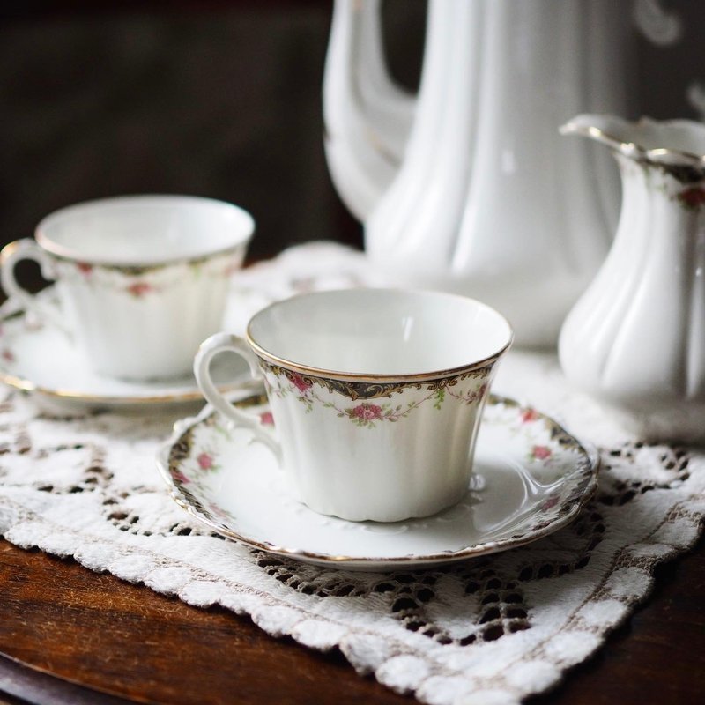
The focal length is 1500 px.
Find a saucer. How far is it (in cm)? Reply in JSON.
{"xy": [474, 526], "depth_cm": 48.2}
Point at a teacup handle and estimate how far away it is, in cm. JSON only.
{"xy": [218, 397], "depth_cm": 51.7}
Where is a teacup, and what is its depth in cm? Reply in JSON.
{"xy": [368, 395], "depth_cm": 46.4}
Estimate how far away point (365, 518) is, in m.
0.483
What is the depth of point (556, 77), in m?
0.589
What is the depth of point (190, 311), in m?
0.617
